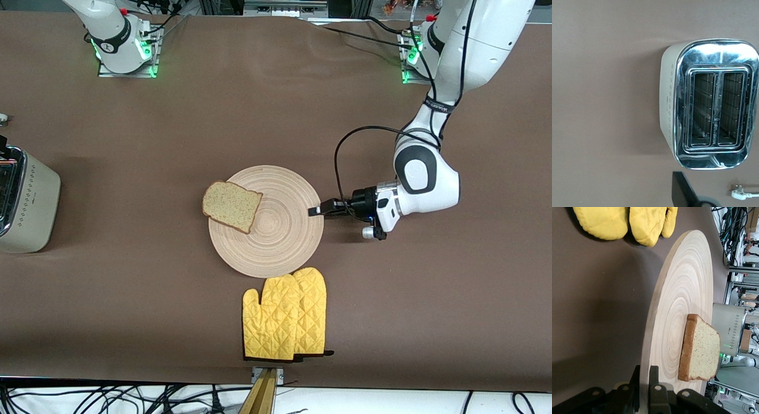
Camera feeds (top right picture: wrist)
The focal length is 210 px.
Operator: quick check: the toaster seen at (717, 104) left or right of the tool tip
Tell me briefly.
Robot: From what I can see, right.
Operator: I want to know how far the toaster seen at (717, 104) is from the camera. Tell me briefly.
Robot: About 37.8 cm.
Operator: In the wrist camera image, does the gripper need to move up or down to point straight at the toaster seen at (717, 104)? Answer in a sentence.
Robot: That's a move up.
